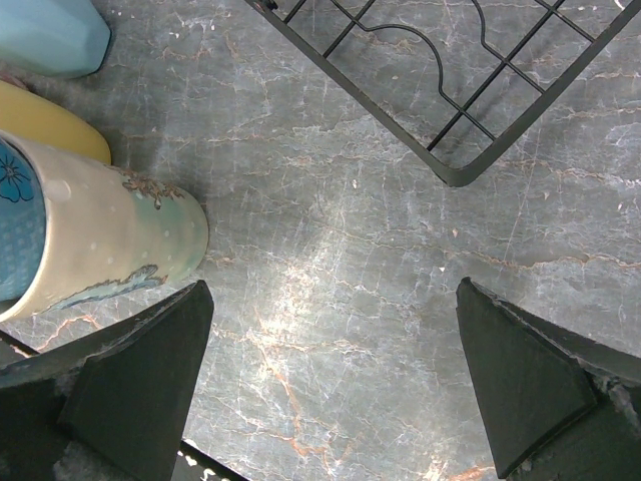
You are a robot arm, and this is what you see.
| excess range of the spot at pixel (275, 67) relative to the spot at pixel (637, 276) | 7 cm |
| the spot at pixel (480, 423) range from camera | 26 cm |
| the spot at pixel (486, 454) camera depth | 26 cm |
